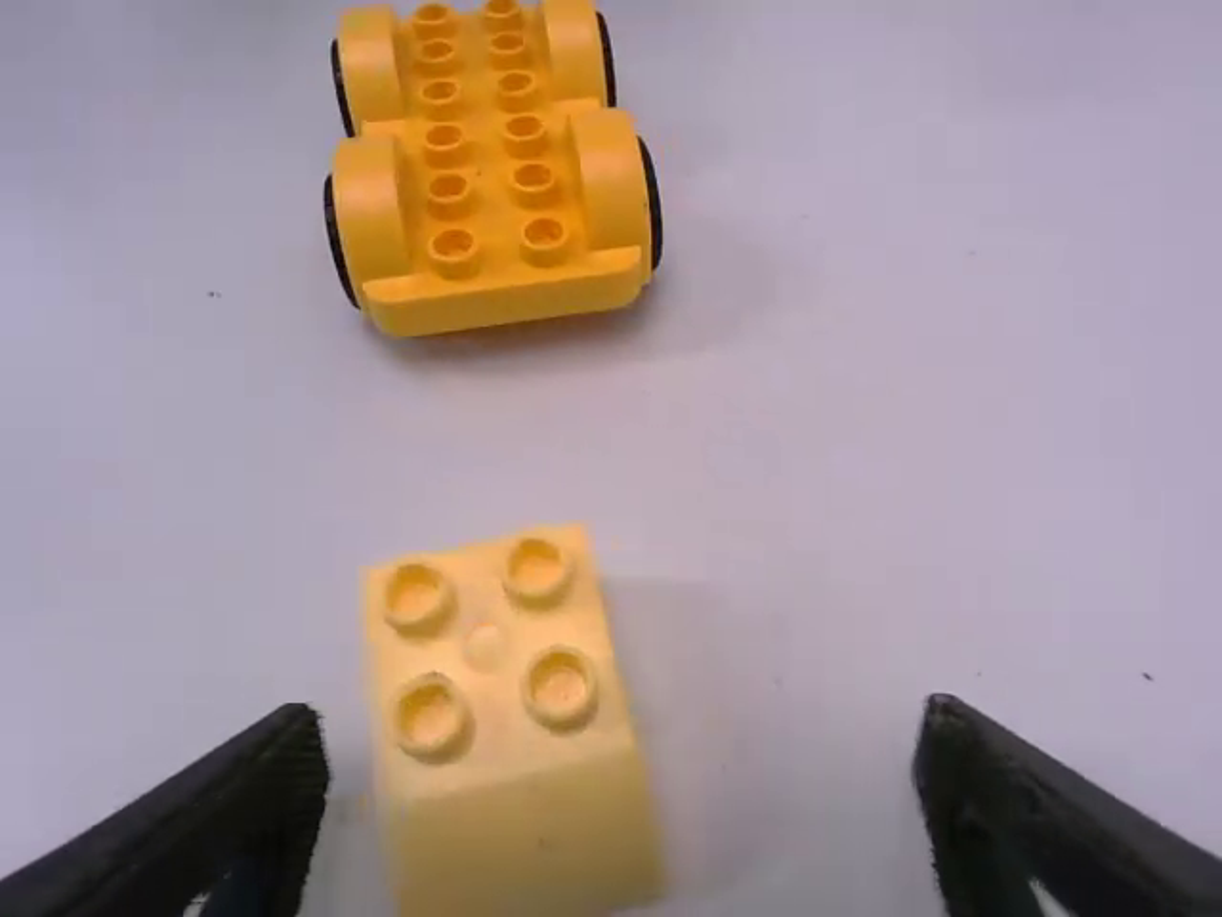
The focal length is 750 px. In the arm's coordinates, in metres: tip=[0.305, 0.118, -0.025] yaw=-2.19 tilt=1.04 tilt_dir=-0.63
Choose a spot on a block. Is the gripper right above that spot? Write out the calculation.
Block: at (501, 717)
Where the gripper would land: (618, 741)
Offset right in the picture ≈ -0.015 m
Offset up in the picture ≈ 0.002 m
Picture right, in the arm's axes = (cos(yaw), sin(yaw)) = (cos(-2.19), sin(-2.19)) = (-0.580, -0.814)
Picture up, in the arm's axes = (-sin(yaw), cos(yaw)) = (0.814, -0.580)
Move = offset right × picture right + offset up × picture up = -0.015 × (-0.580, -0.814) + 0.002 × (0.814, -0.580) = (0.010, 0.011) m
Goal = tip + move = (0.305, 0.118) + (0.010, 0.011) = (0.315, 0.129) m
Length of the move = √(0.010² + 0.011²) = 0.015 m
Lined up (within 0.02 m)? 0.015 < 0.02, so yes
